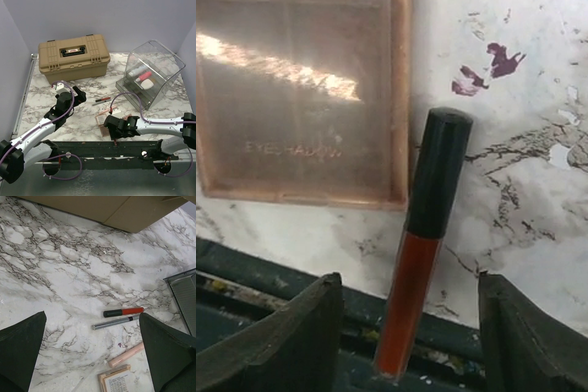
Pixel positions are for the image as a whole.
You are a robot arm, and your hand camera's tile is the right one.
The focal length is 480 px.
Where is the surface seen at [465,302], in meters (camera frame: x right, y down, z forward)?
(0.027, 0.039, 0.172)

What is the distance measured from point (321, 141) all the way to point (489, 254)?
67 millimetres

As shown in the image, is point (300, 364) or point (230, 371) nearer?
point (230, 371)

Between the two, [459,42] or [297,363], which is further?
[459,42]

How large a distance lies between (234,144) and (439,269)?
79 mm

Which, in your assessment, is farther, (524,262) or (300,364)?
(524,262)

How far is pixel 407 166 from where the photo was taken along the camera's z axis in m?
0.146

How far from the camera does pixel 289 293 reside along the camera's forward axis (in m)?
0.188

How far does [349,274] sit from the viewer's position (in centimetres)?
17.6

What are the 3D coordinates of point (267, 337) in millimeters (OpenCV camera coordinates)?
(-25, 28, 96)

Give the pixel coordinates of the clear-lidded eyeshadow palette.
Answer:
(287, 86)

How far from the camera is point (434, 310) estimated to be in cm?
17.6

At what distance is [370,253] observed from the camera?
17.1 cm

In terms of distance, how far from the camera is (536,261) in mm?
160

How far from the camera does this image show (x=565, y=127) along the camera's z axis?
141 mm

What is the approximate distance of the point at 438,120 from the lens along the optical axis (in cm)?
13.8

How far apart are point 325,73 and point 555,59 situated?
0.065m
